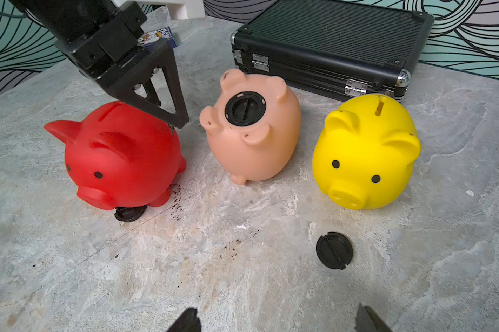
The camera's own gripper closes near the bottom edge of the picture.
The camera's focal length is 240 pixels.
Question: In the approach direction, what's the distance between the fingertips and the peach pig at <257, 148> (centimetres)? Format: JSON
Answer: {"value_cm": 16.5}

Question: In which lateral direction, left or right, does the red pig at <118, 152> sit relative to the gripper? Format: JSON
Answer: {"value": "left"}

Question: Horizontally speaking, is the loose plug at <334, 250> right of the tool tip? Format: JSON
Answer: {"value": true}

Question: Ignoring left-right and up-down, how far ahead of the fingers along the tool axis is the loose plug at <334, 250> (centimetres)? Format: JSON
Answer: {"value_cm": 13.4}

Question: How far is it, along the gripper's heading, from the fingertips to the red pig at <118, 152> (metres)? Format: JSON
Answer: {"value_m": 0.157}

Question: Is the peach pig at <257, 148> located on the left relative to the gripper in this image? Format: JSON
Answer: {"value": true}

